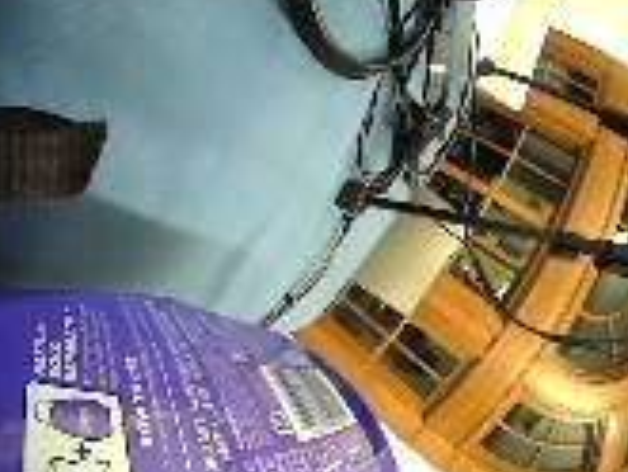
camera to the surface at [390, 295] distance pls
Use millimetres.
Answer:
approximately 1058 mm
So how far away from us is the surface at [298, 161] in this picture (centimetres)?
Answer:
approximately 19 cm
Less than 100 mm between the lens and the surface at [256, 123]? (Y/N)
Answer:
N
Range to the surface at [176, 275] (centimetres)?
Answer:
approximately 17 cm
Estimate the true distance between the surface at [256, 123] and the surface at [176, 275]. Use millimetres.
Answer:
approximately 109 mm
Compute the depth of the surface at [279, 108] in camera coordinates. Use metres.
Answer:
approximately 0.15 m
